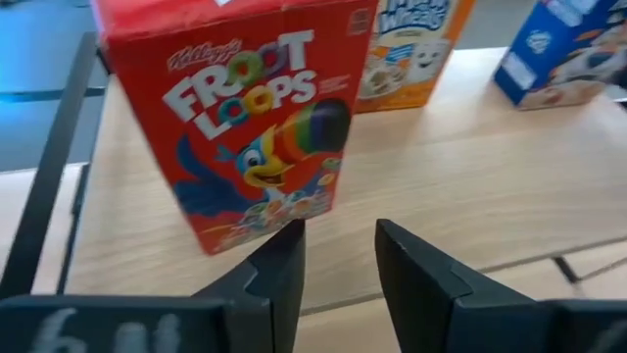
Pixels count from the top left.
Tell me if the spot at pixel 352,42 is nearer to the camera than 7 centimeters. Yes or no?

No.

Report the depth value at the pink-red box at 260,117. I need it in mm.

102 millimeters.

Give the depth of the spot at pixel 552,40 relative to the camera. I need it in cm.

21.0 centimeters.

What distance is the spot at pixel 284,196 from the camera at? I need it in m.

0.147 meters.

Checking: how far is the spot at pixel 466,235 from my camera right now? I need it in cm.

18.1 centimeters.

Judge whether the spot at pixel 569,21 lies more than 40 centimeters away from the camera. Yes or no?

No.

